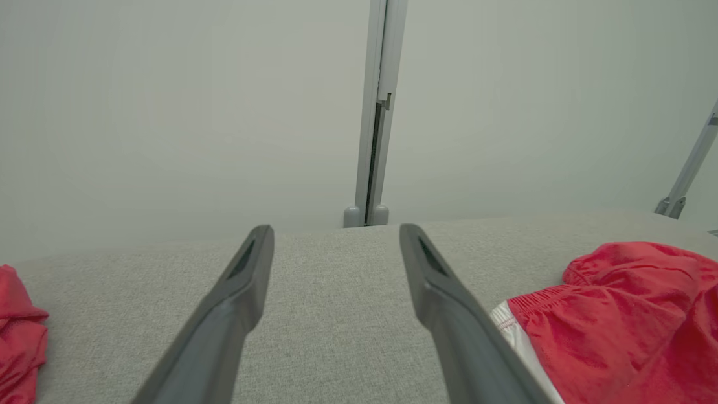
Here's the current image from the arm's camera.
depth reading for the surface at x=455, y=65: 0.689 m
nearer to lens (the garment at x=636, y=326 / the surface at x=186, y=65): the garment at x=636, y=326
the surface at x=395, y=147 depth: 0.743 m
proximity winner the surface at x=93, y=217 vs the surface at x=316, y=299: the surface at x=316, y=299
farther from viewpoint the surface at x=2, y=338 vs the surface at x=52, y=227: the surface at x=52, y=227
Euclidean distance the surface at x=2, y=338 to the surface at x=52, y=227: 0.593 m
